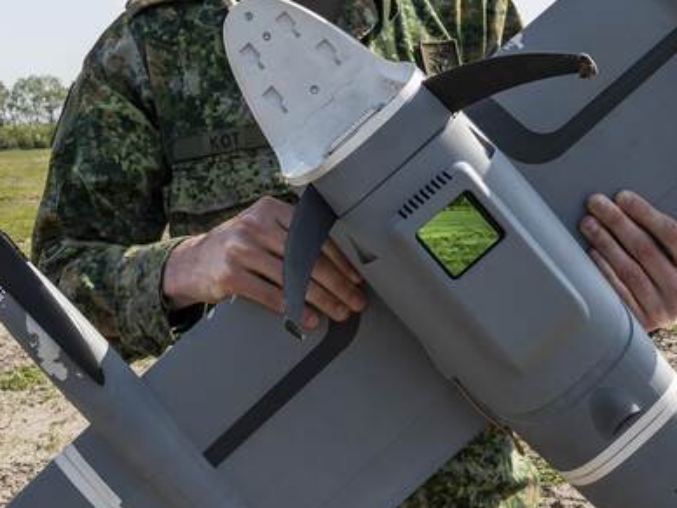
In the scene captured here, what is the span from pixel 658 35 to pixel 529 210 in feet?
2.81

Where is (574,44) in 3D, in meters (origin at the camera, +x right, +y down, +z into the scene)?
(0.68, -0.61, 2.68)

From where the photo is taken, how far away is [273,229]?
234 cm

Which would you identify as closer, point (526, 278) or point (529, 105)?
point (526, 278)

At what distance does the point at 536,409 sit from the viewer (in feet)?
7.58

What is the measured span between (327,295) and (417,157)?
0.53 m

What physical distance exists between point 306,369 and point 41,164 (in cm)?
5682

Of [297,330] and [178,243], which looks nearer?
[297,330]

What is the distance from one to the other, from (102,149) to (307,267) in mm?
1098

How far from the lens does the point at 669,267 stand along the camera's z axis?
251 cm

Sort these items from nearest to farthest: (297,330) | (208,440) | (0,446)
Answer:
(297,330), (208,440), (0,446)

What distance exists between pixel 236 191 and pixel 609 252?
3.74 ft

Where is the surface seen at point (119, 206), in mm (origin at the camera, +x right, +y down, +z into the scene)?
(-701, -152, 2976)

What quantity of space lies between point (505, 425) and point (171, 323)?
1000 millimetres

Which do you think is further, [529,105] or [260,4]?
[529,105]

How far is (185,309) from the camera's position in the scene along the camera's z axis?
2868 millimetres

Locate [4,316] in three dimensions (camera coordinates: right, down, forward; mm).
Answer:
(-815, 151, 2283)

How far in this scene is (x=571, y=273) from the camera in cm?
224

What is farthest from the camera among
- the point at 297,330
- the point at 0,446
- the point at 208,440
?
the point at 0,446

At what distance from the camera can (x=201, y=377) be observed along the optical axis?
2.58 metres

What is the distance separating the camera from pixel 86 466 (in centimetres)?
257

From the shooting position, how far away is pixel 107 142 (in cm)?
292

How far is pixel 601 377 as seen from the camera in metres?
2.29
